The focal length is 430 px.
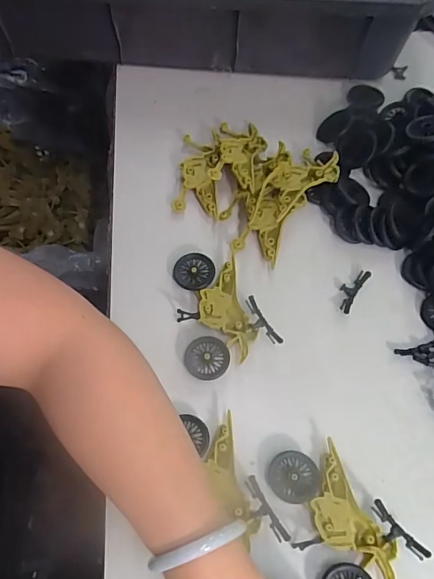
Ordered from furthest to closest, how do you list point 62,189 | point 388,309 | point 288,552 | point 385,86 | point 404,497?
point 62,189, point 385,86, point 388,309, point 404,497, point 288,552

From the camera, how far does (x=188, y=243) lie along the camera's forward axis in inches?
16.48

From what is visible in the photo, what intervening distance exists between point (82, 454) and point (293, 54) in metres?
0.45

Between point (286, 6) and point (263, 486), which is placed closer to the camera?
point (263, 486)

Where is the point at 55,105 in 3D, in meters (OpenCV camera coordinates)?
(-0.287, -0.315, 0.741)

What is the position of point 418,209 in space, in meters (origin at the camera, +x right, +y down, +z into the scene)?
(0.185, -0.072, 0.437)

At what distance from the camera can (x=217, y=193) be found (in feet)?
1.43

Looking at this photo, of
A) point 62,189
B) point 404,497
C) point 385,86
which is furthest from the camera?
point 62,189

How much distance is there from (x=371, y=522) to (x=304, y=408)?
9.4cm

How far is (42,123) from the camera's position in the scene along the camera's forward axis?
77.9 cm

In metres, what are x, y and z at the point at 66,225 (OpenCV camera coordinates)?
(-0.284, -0.114, 0.774)

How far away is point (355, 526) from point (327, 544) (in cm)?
2.6

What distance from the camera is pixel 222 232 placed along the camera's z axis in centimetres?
42.9

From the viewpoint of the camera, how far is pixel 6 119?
2.378 feet

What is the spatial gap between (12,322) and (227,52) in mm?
398

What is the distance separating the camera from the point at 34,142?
0.81m

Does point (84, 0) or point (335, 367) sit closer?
point (335, 367)

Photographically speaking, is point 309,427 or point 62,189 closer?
point 309,427

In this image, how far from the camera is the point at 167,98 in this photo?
502mm

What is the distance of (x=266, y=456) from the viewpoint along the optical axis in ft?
1.13

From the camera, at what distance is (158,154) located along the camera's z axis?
0.47 m

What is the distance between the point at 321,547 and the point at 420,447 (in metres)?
0.12

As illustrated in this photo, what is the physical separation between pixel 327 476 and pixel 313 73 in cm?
42.1
